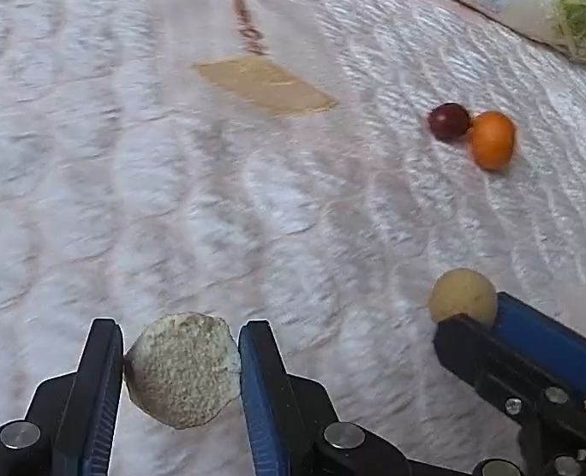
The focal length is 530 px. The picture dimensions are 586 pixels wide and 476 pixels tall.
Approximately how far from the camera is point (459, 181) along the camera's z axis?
0.902 feet

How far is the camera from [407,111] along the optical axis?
11.41 inches

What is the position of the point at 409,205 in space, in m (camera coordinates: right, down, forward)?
(0.056, -0.015, 0.248)

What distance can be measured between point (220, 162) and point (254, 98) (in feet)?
0.16

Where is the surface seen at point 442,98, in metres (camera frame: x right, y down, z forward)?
(0.096, -0.084, 0.314)

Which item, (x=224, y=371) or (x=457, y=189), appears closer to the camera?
(x=224, y=371)

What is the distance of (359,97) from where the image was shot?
0.28 m

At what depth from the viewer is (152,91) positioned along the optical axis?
0.22m

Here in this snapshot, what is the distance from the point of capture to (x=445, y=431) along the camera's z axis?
18.9cm

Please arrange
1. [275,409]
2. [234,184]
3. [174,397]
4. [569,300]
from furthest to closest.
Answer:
1. [569,300]
2. [234,184]
3. [174,397]
4. [275,409]

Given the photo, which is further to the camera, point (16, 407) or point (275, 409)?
point (16, 407)

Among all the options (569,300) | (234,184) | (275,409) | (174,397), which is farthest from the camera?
(569,300)

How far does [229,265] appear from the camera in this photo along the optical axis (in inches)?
7.55

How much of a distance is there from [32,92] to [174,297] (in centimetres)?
10.8

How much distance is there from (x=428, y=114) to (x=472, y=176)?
0.05 metres

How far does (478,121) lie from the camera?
277 mm

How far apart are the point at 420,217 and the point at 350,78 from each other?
94mm

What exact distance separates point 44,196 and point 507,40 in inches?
15.75

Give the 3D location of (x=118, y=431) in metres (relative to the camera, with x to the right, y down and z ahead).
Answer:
(-0.050, 0.059, 0.145)

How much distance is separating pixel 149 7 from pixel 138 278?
0.16 meters

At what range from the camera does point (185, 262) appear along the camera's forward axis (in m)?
0.18

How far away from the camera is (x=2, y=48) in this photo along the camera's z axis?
0.20 meters

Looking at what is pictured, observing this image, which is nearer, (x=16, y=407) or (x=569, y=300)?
(x=16, y=407)
